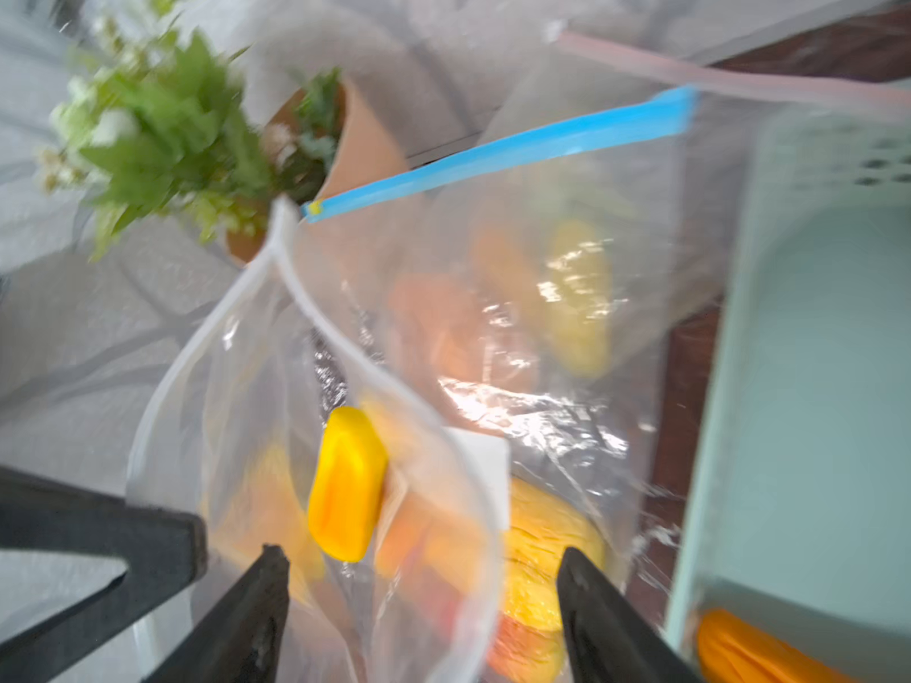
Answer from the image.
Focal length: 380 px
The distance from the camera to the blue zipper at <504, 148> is 7 inches.
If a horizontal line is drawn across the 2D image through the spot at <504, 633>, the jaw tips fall above it.
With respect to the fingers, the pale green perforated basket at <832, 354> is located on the right.
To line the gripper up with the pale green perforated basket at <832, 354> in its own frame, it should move 10 inches to the right and 1 inch down.
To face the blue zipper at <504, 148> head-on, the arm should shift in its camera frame up.
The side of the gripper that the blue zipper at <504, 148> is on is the right.
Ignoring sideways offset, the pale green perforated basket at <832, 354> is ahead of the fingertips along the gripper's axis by 6 inches.
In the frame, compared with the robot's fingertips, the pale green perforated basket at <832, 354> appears higher.
